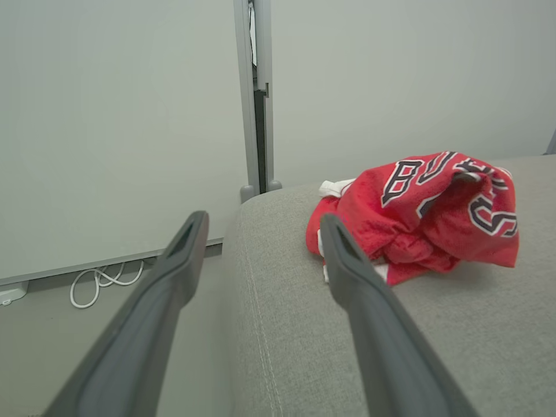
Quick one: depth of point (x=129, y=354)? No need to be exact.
6 centimeters
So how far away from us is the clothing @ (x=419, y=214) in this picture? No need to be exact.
25 centimeters
